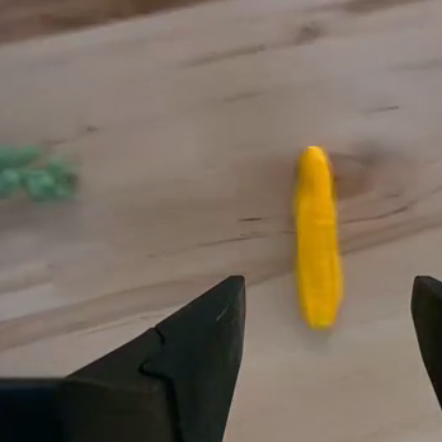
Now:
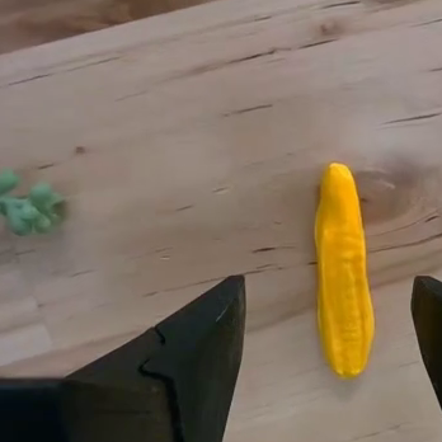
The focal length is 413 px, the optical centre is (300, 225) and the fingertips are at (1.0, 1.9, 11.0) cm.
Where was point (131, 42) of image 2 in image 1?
[137, 34]
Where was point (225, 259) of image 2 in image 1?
[215, 228]
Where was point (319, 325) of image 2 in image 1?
[296, 284]
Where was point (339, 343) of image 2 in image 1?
[313, 299]
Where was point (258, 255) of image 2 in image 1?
[243, 224]
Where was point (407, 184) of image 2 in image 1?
[373, 165]
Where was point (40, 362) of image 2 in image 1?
[49, 316]
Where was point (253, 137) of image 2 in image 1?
[241, 122]
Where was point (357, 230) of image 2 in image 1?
[329, 206]
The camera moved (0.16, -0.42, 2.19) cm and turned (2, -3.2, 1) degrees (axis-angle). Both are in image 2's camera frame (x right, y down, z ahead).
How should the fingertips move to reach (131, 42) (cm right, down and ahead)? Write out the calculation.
Match in image 1: (137, 34)
Lens distortion: small
Without the rotation = (137, 34) rotated by (-2, 3.2, -1) degrees = (162, 57)
Disparity in x = 162 - 131 = 31 px
Pixels from centre = 162 - 300 = -138 px
Depth = (focal length × move right - pixels from centre × move ahead) / disparity = (413 × 0.16 - (-138) × 2.19) / 31 = (66.08 - (-302.22)) / 31 = 368.3 / 31 = 11.9 cm
Right of the camera = (x - centre x) × depth / focal length = (131 - 300) × 11.9 / 413 = -4.9 cm
Down from the camera = (y - centre y) × depth / focal length = (42 - 225) × 11.9 / 413 = -5.3 cm
From the fingertips = (right, down, depth) - fingertips = (-4.9, -5.3, 11.9) - (1.0, 1.9, 11.0) = (-5.9, -7.2, 0.9) cm
Is that point where the fingertips would close? no
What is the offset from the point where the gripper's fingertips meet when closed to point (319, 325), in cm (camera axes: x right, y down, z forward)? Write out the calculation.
Match in image 1: (296, 284)
Lens distortion: small
Without the rotation = (296, 284) rotated by (-2, 3.2, -1) degrees = (320, 299)
Disparity in y = 299 - 325 = -26 px
Pixels from centre = 299 - 225 = 74 px
Depth = (focal length × move down - pixels from centre × move ahead) / disparity = (413 × (-0.42) - 74 × 2.19) / (-26) = (-173.46 - 162.06) / (-26) = -335.52 / (-26) = 12.9 cm
Right of the camera = (x - centre x) × depth / focal length = (319 - 300) × 12.9 / 413 = 0.6 cm
Down from the camera = (y - centre y) × depth / focal length = (325 - 225) × 12.9 / 413 = 3.1 cm
From the fingertips = (right, down, depth) - fingertips = (0.6, 3.1, 12.9) - (1.0, 1.9, 11.0) = (-0.4, 1.2, 1.9) cm
Is that point where the fingertips would close? no
